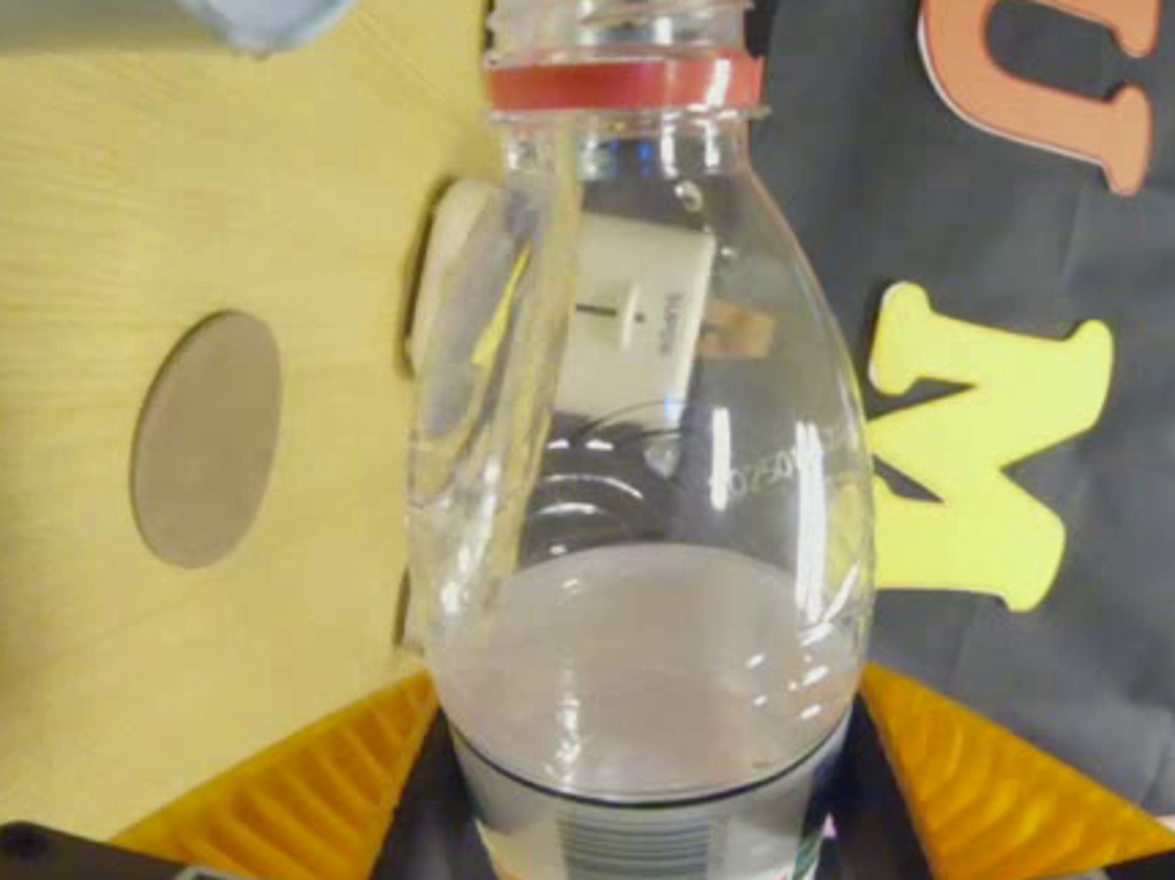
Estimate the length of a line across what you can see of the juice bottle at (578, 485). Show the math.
Real size: about 5.4 cm
Edges: (411, 482), (870, 491)
Size in pixels = sqrt((870 - 411)^2 + (491 - 482)^2) = 459 px
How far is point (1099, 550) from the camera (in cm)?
87.2
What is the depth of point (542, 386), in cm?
9.3
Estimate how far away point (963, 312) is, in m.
0.84
